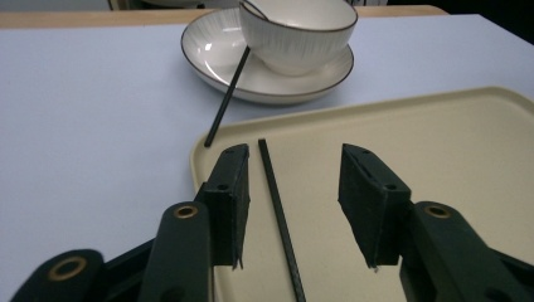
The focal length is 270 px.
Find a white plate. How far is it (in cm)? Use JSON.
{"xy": [214, 44], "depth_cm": 31.5}
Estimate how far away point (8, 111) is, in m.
0.23
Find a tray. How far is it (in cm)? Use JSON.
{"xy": [451, 139], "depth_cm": 26.5}
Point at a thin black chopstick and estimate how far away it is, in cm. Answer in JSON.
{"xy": [263, 151], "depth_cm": 22.0}
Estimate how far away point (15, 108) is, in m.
0.23
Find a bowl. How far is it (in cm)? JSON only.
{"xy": [297, 30], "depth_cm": 22.7}
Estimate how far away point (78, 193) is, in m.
0.18
